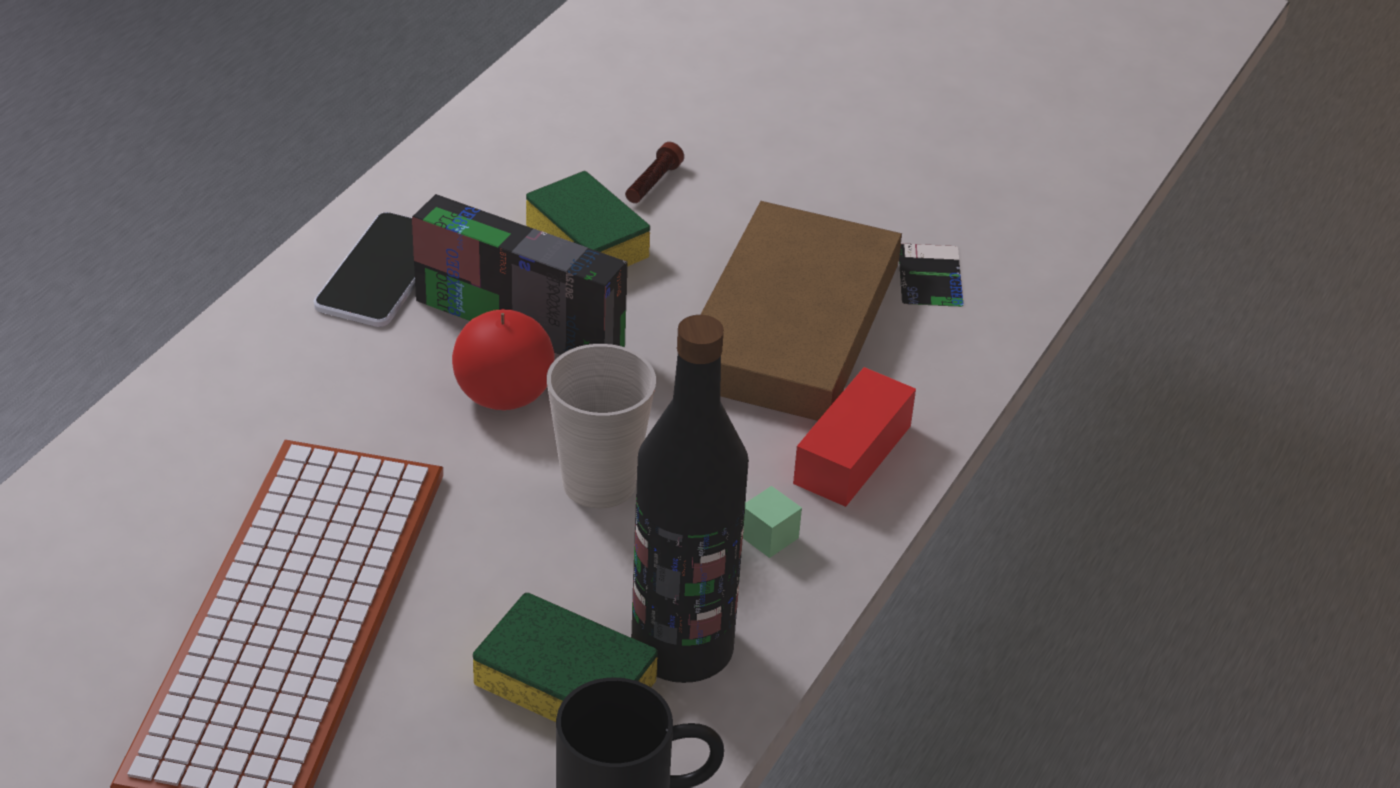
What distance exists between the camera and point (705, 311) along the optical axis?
1916 millimetres

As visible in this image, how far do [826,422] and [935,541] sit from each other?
3.233ft

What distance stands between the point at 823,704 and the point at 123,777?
3.764 feet

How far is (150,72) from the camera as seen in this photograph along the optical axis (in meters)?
3.446

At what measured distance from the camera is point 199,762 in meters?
1.558

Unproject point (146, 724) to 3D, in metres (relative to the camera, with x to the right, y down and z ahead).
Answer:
(-0.384, 0.229, 1.585)

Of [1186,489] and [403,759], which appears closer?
[403,759]

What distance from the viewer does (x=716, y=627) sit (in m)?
1.625

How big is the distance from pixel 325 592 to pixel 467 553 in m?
0.118

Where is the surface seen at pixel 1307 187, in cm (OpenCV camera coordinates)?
(89.1, -30.3, 335.4)

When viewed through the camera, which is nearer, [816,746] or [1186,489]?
[816,746]

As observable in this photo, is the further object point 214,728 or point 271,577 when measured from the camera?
point 271,577

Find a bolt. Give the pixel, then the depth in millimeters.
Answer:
[655, 171], 2093 millimeters

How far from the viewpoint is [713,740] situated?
152.7 centimetres

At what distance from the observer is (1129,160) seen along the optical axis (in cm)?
217.2

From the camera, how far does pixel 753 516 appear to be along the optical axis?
1.743m

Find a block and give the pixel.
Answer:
(854, 436)

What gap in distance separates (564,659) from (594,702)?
0.277 feet

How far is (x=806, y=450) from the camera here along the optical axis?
1.786m
